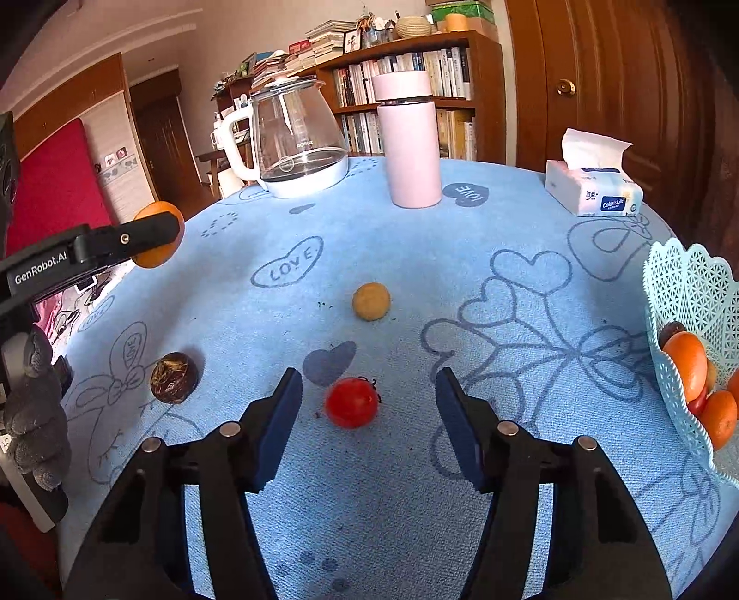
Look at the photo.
The red tomato near [352, 399] measures 28 mm across.
The red tomato near [352, 399] sits 135 mm from the camera.
